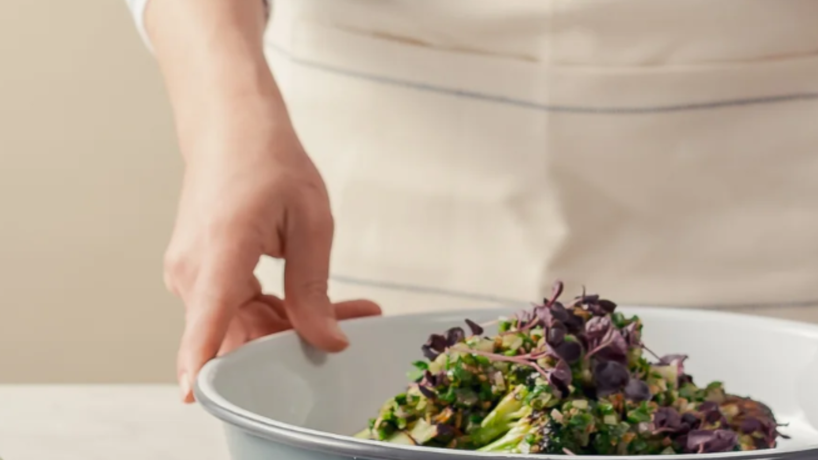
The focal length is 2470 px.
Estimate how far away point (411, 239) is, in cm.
160.2
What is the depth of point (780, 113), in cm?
156.0
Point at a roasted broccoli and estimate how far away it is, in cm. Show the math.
Pixel: (564, 390)
Edges: (396, 397), (769, 410)
Size in pixels = √((769 − 396)² + (410 − 397)²) = 373 px
True size ≈ 16.7 cm
Depth = focal length × true size / size in pixels = 2470 × 16.7 / 373 = 110.6 cm
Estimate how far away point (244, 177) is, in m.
1.288
